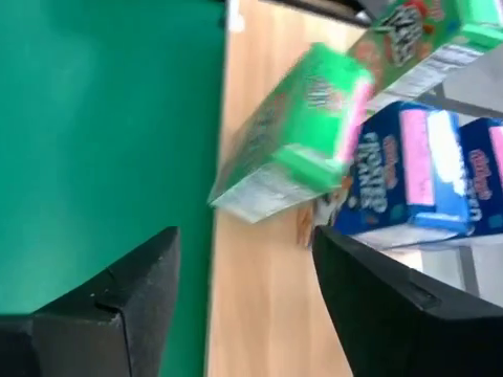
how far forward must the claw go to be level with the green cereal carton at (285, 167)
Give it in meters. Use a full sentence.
The gripper's remaining advance to be level with the green cereal carton at (285, 167) is 0.060 meters.
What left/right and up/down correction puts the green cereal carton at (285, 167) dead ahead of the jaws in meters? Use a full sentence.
Pointing the fingers straight at the green cereal carton at (285, 167) calls for a shift of 0.019 meters to the right and 0.007 meters up.
